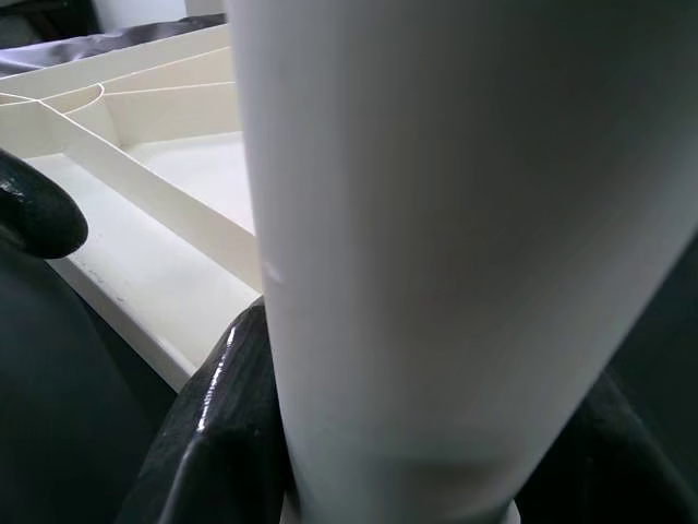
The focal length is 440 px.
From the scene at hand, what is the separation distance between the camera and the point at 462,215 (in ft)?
0.151

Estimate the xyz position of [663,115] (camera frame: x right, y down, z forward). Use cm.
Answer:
(2.9, -1.3, 4.1)

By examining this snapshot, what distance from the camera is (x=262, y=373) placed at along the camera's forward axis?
0.203 ft

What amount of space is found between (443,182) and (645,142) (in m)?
0.019

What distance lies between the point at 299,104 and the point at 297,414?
3.8cm

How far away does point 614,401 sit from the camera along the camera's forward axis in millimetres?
62

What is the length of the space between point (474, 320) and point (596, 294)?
0.015 metres

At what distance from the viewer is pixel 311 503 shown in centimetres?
6.2

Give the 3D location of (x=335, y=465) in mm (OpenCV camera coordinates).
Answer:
(-2, 27, 57)

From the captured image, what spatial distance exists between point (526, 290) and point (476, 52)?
26 millimetres

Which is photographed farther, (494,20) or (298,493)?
(298,493)

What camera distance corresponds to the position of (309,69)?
45 millimetres

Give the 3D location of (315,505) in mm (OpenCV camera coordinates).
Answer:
(-5, 35, 61)

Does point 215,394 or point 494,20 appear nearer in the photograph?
point 494,20

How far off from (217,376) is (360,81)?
0.043 meters

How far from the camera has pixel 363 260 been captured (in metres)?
0.051

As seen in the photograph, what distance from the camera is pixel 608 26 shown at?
0.121 feet

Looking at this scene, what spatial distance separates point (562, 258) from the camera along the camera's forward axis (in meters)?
0.048

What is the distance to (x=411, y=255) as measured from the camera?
4.9 centimetres
